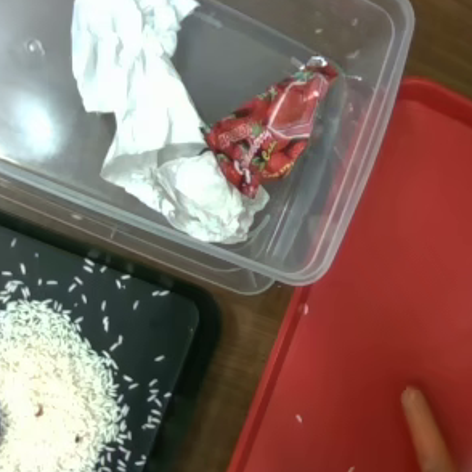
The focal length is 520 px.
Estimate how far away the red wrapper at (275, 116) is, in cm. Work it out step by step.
Physical size ≈ 5.0 cm
Opposite edges: (261, 95), (301, 153)
Size in the image = sqrt((301 - 261)^2 + (153 - 95)^2) = 70 px
Distance = focal length * physical size / size in the image = 520 * 5.0 / 70 = 37.1 cm
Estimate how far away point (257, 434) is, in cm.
36.5
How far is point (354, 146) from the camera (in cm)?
30.5
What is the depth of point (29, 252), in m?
0.34
